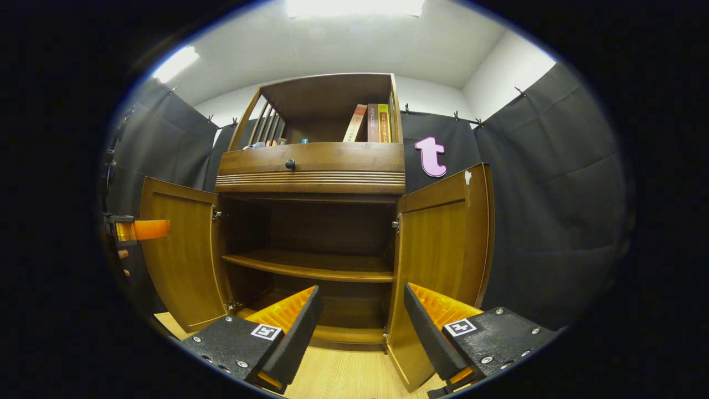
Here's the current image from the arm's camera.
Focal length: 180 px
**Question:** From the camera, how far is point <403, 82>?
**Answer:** 199.6 centimetres.

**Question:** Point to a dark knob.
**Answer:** <289, 164>

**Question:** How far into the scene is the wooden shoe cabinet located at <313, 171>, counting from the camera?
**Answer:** 44.9 centimetres.

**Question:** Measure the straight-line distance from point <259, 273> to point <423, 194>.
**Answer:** 86.5 centimetres.

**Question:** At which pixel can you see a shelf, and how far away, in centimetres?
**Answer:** <310, 267>, 52.5 centimetres

